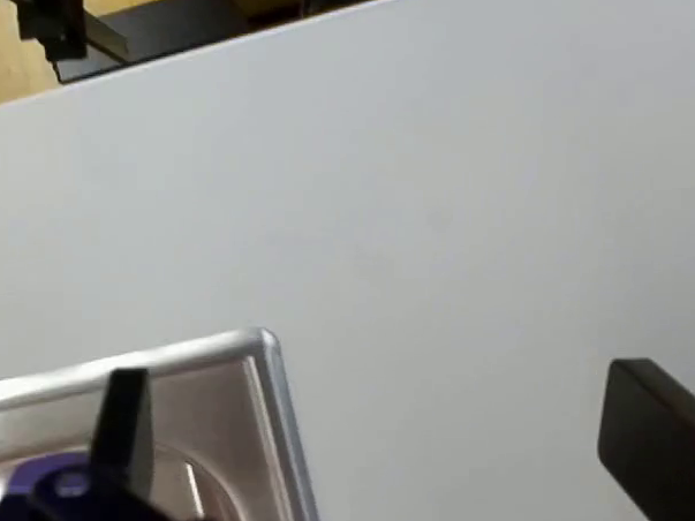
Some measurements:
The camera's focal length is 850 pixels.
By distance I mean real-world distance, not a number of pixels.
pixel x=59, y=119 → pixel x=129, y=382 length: 20.9 centimeters
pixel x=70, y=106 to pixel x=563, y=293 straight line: 20.1 centimeters
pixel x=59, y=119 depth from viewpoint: 32.3 centimeters
